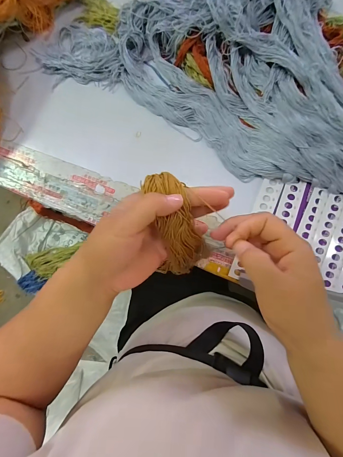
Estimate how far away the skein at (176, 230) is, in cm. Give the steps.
Endpoints: (163, 172), (185, 273)
Actual size ~ 10.2 cm
Size in pixels = sqrt((185 - 163)**2 + (273 - 172)**2) = 103 px
Focal length ~ 240 px
Depth = focal length * actual size / size in pixels = 240 * 10.2 / 103 = 23.8 cm
